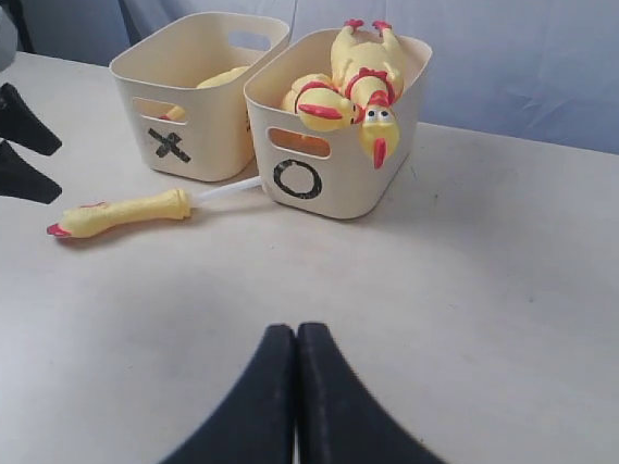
1. Estimate depth: the surface at <585, 172>. Answer in inches.
about 28.3 inches
2. is the surface at <610, 410> behind the surface at <605, 309> depth-wise
Write 1 for yes and 0 for no.
0
3. Say how far the surface at <610, 410> is from the surface at <566, 449>. Answer in inches.
about 2.3 inches
4. Camera-to-surface at <566, 449> range? Answer in inches.
about 17.2 inches
5. What depth would a depth sensor at the camera report for the surface at <472, 400>? Answer in inches.
about 18.6 inches
6. please estimate depth for the surface at <177, 138>
Answer in inches.
about 26.8 inches
7. i need the depth for the surface at <150, 310>
Answer in inches.
about 21.9 inches
